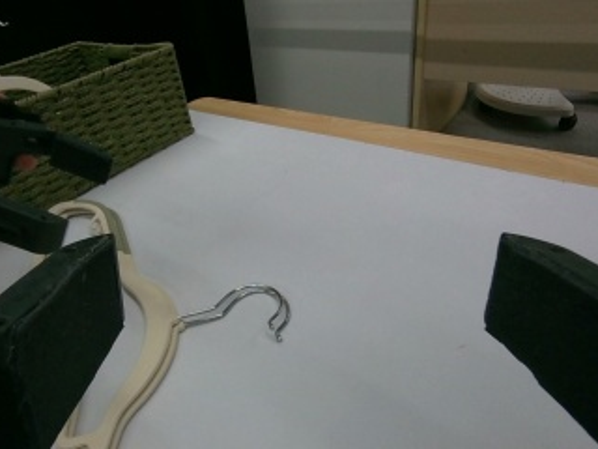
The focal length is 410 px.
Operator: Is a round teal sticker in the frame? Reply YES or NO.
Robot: NO.
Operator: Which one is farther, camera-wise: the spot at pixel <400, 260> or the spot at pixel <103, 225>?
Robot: The spot at pixel <103, 225>.
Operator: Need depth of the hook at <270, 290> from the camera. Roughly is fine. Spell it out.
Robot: Three hundred eleven millimetres.
